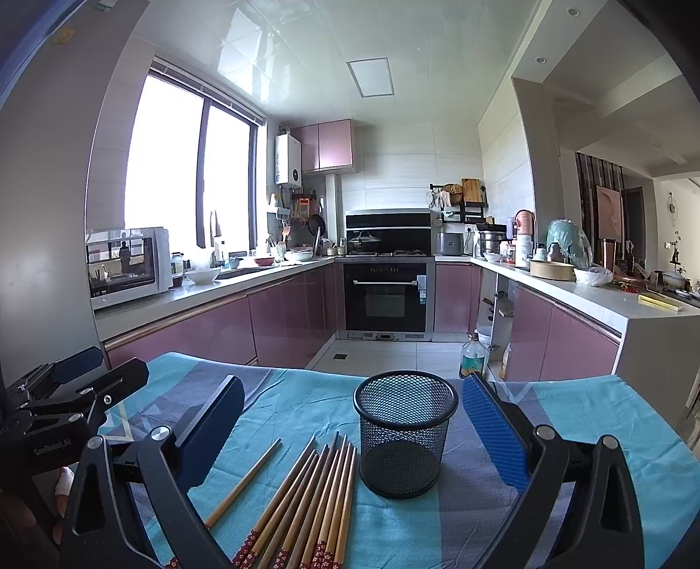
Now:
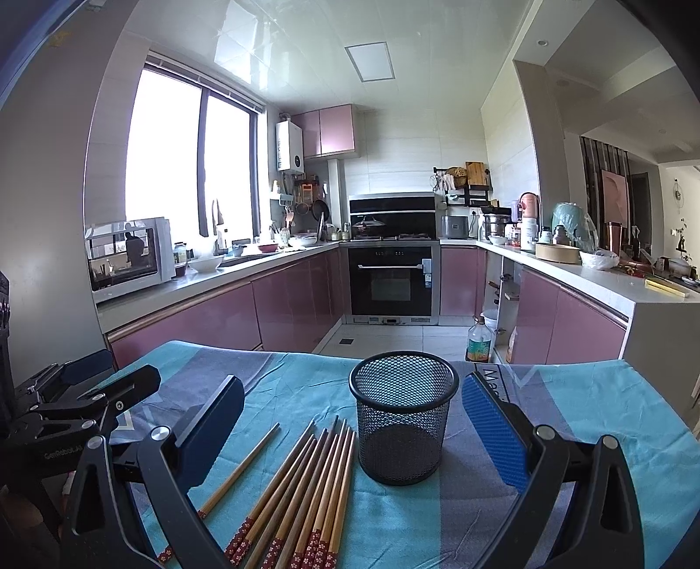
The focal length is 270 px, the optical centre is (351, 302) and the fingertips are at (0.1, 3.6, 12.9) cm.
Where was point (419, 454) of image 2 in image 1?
[419, 469]
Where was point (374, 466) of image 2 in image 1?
[375, 481]
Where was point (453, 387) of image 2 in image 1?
[453, 406]
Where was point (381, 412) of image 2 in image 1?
[384, 429]
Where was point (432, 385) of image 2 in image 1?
[432, 404]
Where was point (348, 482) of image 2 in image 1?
[351, 495]
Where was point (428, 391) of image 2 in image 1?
[429, 409]
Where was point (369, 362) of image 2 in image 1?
[371, 381]
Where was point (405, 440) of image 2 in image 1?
[406, 456]
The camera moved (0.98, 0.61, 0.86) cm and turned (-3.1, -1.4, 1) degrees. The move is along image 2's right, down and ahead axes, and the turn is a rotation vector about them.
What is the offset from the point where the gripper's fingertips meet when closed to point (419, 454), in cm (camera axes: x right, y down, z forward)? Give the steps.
Match in image 1: (419, 469)
Lens distortion: too large to triangulate
Depth ≈ 18.9 cm
Right of the camera ≈ 5.5 cm
Down from the camera ≈ 12.3 cm
Offset = (right, down, depth) − fingertips = (5.5, 12.3, 18.9) − (0.1, 3.6, 12.9) = (5.4, 8.7, 6.0) cm
Would closing now pinch that exact spot? no
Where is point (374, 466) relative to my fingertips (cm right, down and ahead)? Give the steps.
Match in image 1: (375, 481)
Lens distortion: too large to triangulate
Depth ≈ 20.2 cm
Right of the camera ≈ 1.9 cm
Down from the camera ≈ 14.2 cm
Offset = (right, down, depth) − fingertips = (1.9, 14.2, 20.2) − (0.1, 3.6, 12.9) = (1.8, 10.6, 7.3) cm
Would closing now pinch that exact spot? no
